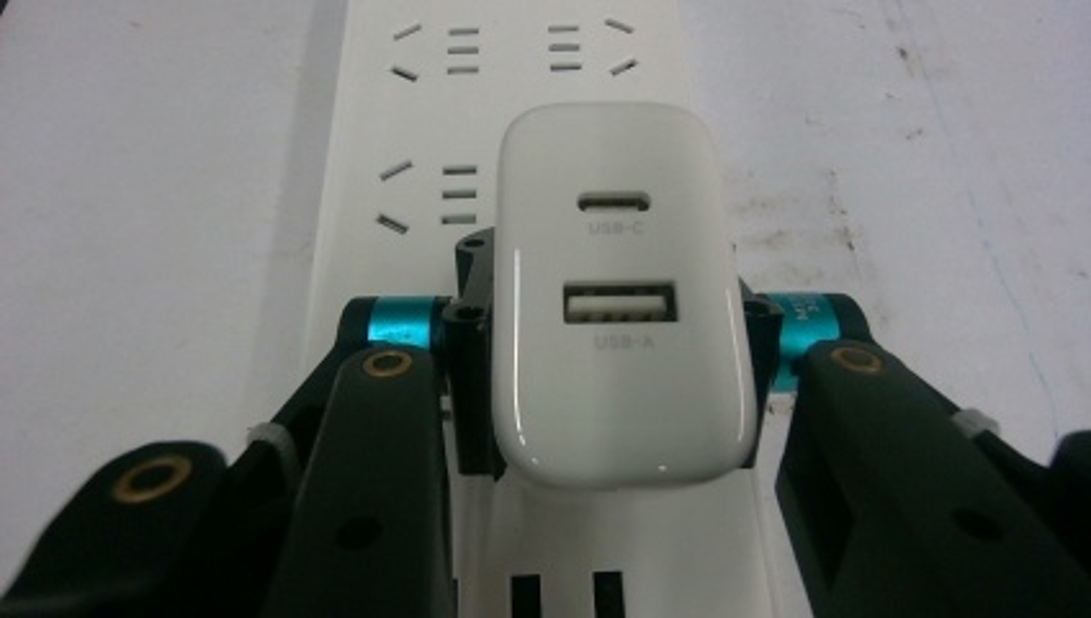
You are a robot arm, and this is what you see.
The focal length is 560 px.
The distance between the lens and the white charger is 7.0 centimetres.
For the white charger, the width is 3.3 centimetres.
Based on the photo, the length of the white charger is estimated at 5.4 centimetres.
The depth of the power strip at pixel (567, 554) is 9.5 centimetres.
